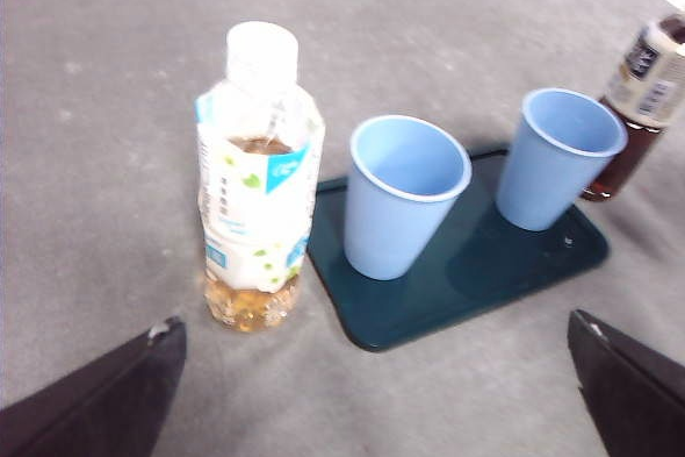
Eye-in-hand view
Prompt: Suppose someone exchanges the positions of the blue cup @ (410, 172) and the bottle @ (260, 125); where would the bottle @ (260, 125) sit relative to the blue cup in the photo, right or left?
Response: right

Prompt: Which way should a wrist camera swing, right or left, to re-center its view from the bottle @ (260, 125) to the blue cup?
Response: right

